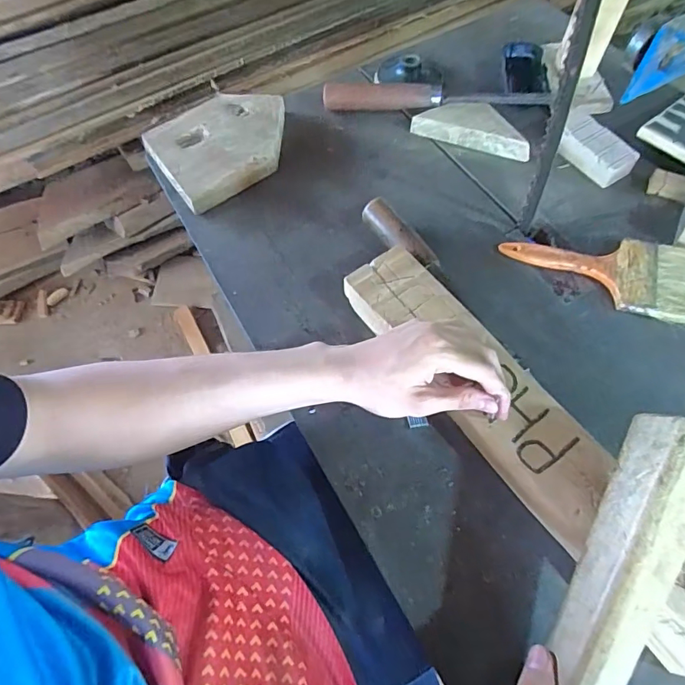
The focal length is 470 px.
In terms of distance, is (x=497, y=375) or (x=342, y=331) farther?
(x=342, y=331)

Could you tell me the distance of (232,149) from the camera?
575mm

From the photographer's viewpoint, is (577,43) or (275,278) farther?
(275,278)

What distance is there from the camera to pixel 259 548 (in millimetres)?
381

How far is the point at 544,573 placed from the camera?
370 millimetres

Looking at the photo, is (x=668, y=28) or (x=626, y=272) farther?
(x=626, y=272)

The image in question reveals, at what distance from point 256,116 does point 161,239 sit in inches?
32.39

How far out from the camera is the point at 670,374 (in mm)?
444

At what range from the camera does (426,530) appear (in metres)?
0.389

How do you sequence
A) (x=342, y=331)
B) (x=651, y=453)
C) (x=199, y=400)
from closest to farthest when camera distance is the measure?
1. (x=651, y=453)
2. (x=199, y=400)
3. (x=342, y=331)

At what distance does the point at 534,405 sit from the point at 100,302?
4.316ft

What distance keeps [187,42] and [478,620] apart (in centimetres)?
147.8

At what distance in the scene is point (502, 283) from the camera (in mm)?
492

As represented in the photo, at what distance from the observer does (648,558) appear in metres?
0.294

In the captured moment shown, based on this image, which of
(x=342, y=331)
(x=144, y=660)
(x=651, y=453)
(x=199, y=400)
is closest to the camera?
(x=144, y=660)

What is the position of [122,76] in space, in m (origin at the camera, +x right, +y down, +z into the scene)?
(-0.581, -0.701, 1.248)

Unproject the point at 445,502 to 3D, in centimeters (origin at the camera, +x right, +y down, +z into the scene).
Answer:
(8.7, 13.6, 39.9)

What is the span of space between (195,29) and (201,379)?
1.287 meters

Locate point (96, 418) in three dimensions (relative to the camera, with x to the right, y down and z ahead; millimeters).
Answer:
(-188, 58, 356)

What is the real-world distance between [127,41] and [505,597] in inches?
58.35

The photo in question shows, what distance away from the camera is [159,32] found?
49.42 inches

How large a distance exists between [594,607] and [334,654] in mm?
191

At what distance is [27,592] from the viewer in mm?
282
